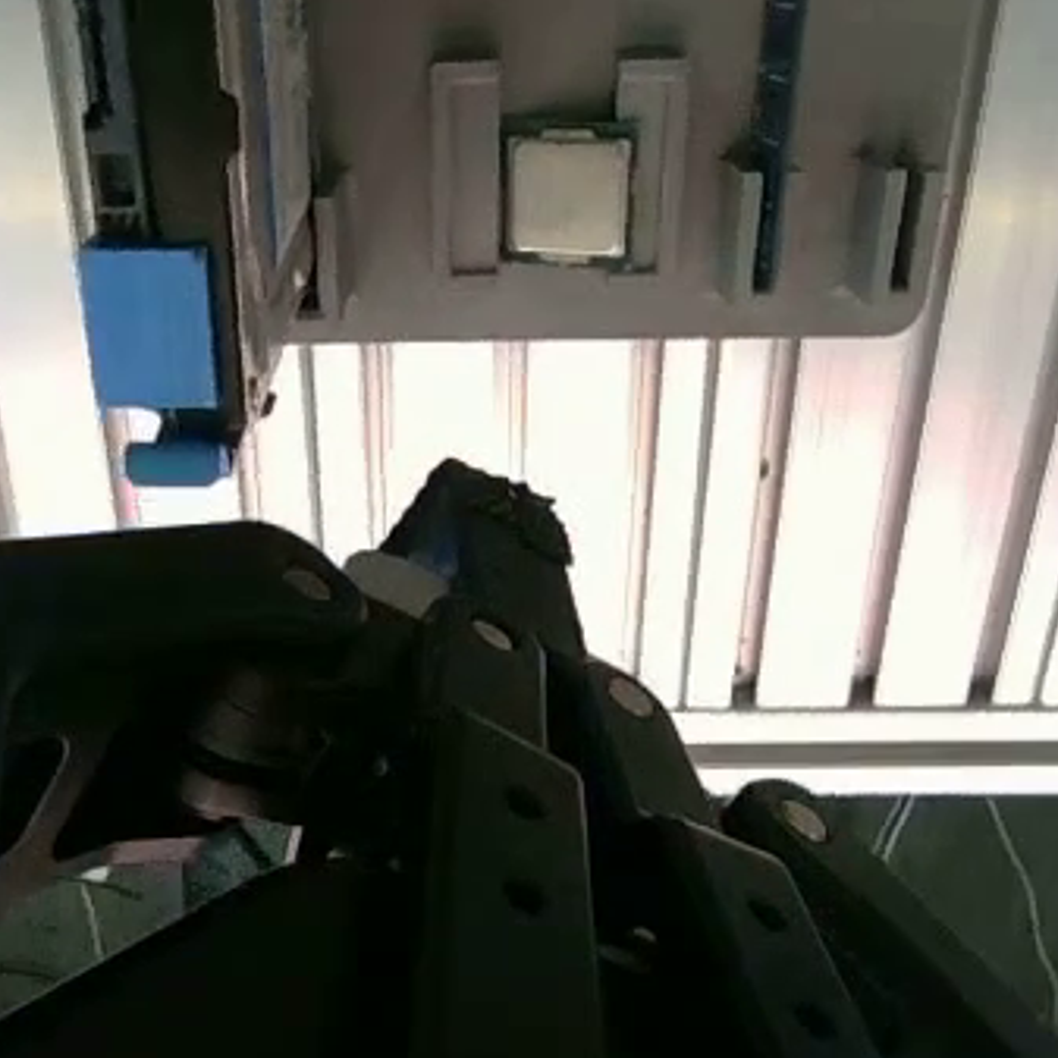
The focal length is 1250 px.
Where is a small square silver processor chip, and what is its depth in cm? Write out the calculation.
Pixel: (566, 171)
Opposite edges: (568, 130), (568, 262)
Size in the image = 262 - 130 = 132 px
Actual size ≈ 3.3 cm
Distance from the camera = focal length * actual size / size in the image = 1250 * 3.3 / 132 = 31.2 cm
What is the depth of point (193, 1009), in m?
0.073
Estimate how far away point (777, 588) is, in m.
0.400
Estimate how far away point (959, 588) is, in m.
0.399
